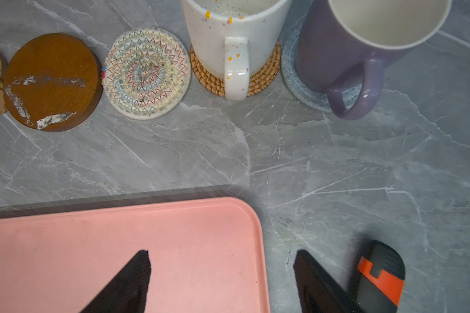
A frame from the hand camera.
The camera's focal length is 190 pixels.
Query: How far off are the gripper fingertips from the white cup located at (234, 18) (inches)? Answer in a sentence.
Result: I estimate 5.3 inches.
Query: What's the left-right and up-down distance between where the gripper is pointing and the rattan coaster located at (264, 76) (inches)? Tell me briefly.
Result: About 1.9 inches right and 2.4 inches up.
Query: What forward distance along the approach axis separates the fingertips from the rattan coaster located at (264, 76) (inches)? Tell me briefly.
Result: Looks like 6.6 inches.
Query: Please report the left/right offset of the brown disc located at (52, 84) from the gripper. (Unit: inches) Tell me briefly.
Result: 7.6 inches left.
Query: Based on the wrist camera, what up or down move of the end effector aligns it with the brown disc located at (52, 84) (inches)? Answer in a sentence.
Result: The brown disc located at (52, 84) is 2.1 inches up.
Query: How far ahead of your fingertips is the brown disc located at (52, 84), counting only the way the gripper faces (inches)? Tell me briefly.
Result: 6.5 inches forward.
